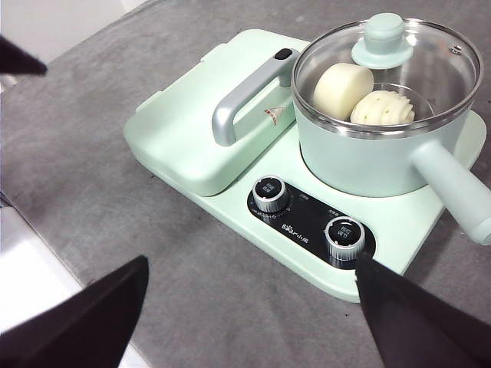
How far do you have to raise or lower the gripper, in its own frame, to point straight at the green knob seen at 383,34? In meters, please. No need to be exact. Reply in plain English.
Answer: The gripper's vertical error to the green knob seen at 383,34, expressed in its own frame, is 0.08 meters up.
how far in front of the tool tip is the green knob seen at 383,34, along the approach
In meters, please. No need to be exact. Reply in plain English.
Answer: The remaining forward travel before the fingers are even with the green knob seen at 383,34 is 0.19 meters.
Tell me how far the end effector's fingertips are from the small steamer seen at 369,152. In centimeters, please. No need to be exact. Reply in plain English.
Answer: Measured at the fingertips, my distance to the small steamer seen at 369,152 is 19 centimeters.
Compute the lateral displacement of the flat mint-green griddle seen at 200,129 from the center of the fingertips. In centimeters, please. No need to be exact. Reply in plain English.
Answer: In the left-right direction, the flat mint-green griddle seen at 200,129 is displaced from the claw by 6 centimeters left.
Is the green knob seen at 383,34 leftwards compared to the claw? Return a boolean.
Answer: False
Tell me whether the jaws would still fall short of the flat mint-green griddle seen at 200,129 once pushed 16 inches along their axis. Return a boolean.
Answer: False
